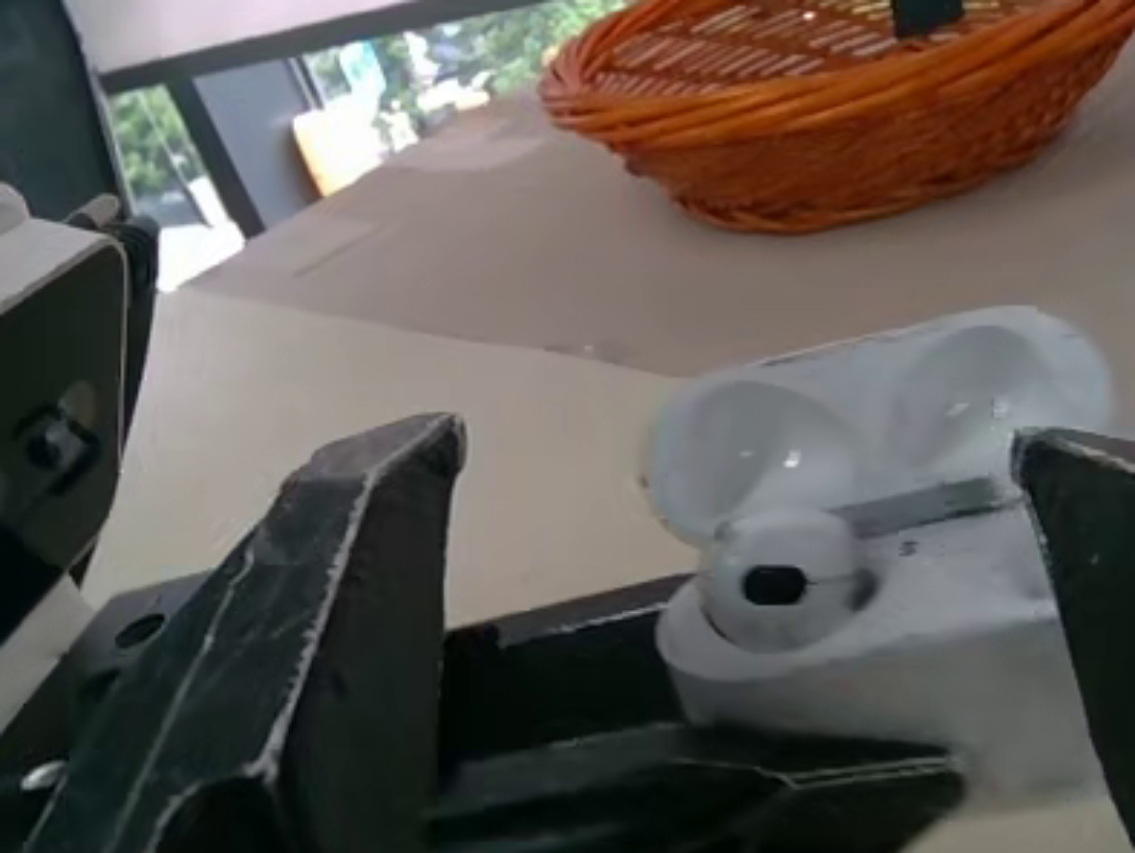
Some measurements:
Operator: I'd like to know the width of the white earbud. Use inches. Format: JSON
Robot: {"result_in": 0.7}
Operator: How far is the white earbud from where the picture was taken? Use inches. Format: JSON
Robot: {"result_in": 4.5}
